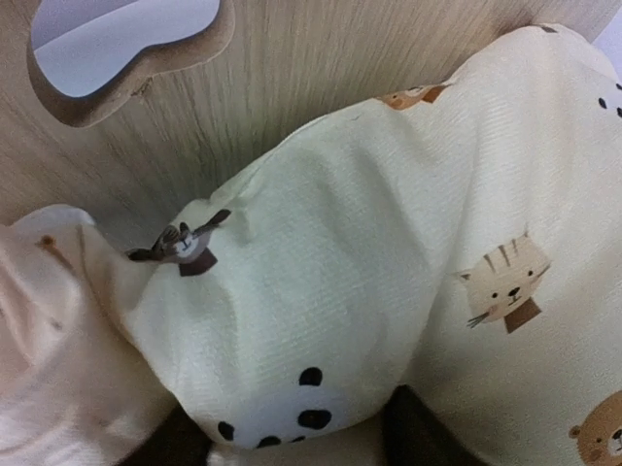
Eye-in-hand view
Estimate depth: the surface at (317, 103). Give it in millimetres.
125 millimetres
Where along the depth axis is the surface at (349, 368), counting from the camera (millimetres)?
79 millimetres
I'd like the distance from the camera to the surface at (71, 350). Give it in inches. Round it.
3 inches
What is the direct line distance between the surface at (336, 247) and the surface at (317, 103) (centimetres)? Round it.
7 centimetres
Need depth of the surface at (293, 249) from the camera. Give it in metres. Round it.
0.08 metres
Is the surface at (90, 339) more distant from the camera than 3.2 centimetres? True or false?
True
